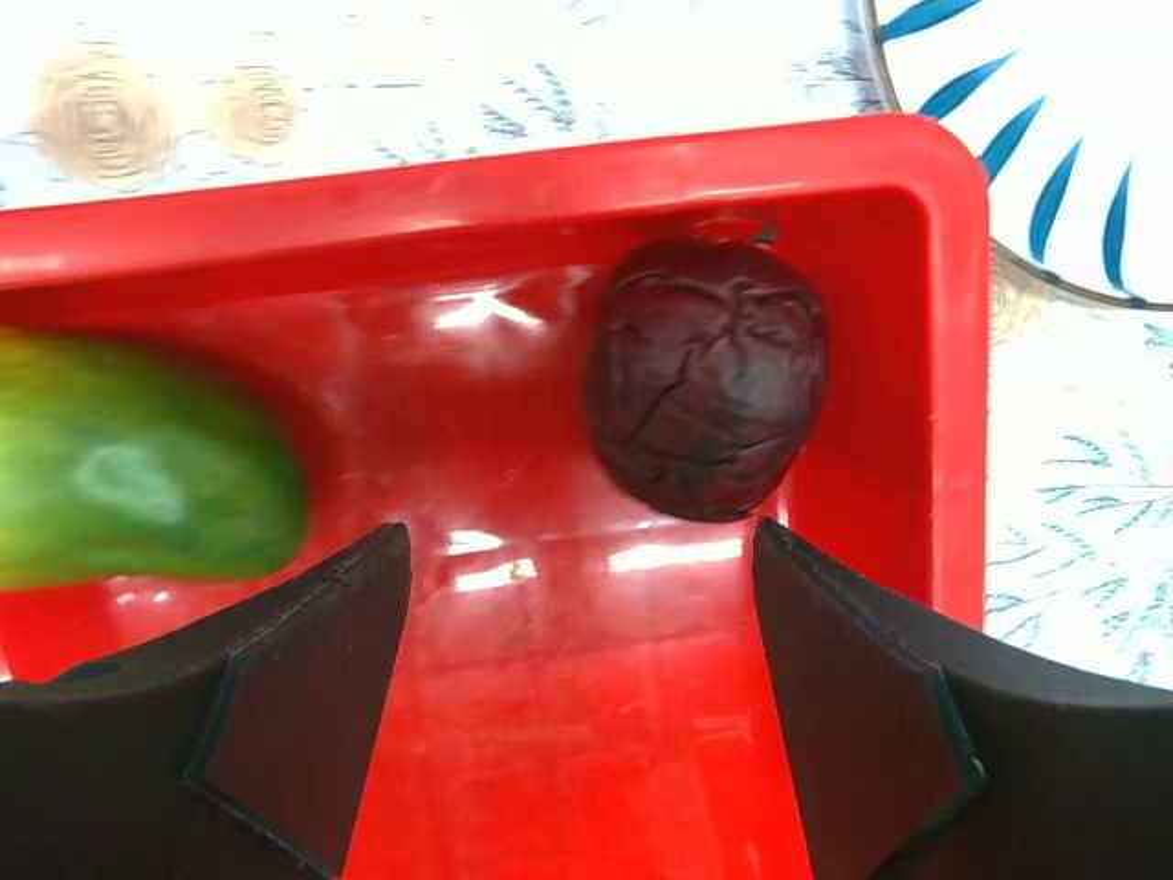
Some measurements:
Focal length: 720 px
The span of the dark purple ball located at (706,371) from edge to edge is five centimetres.
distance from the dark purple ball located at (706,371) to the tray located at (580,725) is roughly fourteen centimetres
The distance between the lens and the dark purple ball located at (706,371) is sixteen centimetres.
